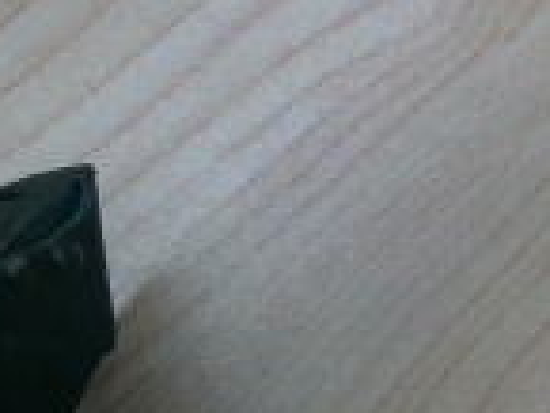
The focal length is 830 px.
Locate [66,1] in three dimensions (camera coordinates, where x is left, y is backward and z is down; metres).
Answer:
(0.030, -0.128, -0.030)

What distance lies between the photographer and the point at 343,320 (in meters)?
0.101

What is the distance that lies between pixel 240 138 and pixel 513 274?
41 millimetres

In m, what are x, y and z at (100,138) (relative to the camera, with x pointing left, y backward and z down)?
(0.023, -0.116, -0.009)

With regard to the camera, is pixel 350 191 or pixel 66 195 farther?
pixel 350 191

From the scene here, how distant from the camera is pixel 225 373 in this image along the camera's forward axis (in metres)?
0.099

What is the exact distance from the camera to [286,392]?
98 mm

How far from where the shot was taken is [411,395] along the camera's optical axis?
0.314 feet

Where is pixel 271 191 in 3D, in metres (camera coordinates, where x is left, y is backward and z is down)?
(0.000, -0.110, -0.002)

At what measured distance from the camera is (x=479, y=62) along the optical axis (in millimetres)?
117

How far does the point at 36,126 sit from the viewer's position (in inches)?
4.65

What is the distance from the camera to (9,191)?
87mm

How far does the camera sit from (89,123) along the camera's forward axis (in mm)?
118

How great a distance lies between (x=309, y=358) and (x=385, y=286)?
13 mm

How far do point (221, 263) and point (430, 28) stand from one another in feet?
0.153

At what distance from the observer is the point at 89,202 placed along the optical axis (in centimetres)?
8.6

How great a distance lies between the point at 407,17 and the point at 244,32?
24mm

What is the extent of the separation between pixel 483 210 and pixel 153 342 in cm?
4.5

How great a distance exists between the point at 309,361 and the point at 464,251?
0.024 m
